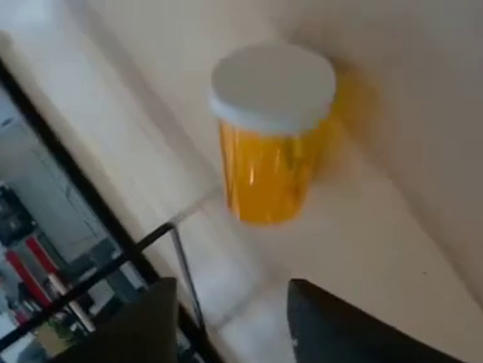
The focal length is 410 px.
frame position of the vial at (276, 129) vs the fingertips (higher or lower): Higher.
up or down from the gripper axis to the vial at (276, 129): Up.
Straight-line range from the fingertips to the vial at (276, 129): 6.3 centimeters.
